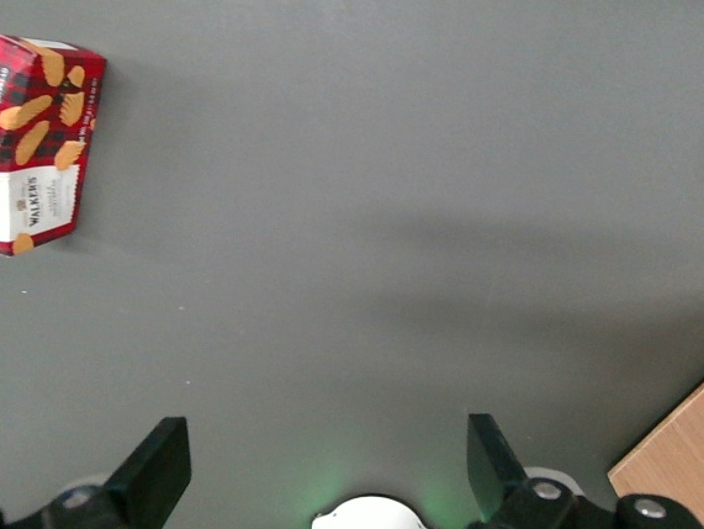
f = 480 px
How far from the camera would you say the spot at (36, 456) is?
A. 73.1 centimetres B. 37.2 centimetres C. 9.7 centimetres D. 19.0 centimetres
A
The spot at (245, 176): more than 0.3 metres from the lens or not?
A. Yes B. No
A
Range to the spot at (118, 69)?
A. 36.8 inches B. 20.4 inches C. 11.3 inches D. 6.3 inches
B
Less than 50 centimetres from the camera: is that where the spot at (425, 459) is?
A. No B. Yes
A
